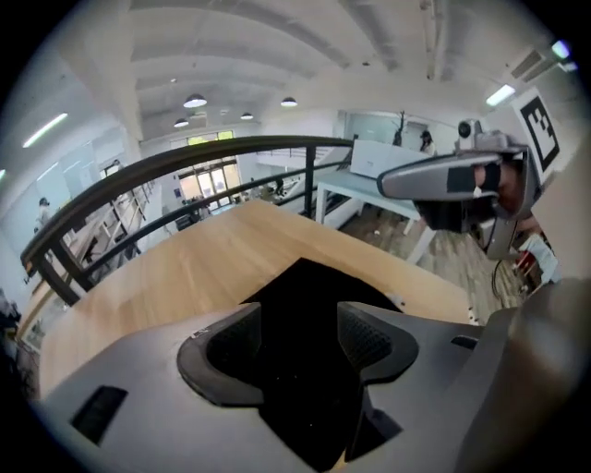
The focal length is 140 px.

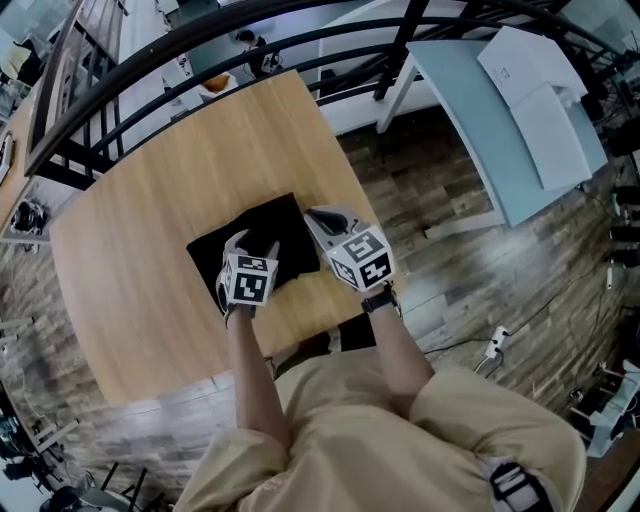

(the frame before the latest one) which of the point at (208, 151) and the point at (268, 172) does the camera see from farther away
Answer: I'd go with the point at (268, 172).
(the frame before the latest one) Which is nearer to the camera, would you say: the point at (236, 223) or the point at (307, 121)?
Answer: Looks like the point at (236, 223).
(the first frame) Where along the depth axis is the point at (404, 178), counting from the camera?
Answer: The point at (404, 178) sits about 0.091 metres away.
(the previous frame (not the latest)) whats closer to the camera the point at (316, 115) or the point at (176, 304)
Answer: Going with the point at (176, 304).
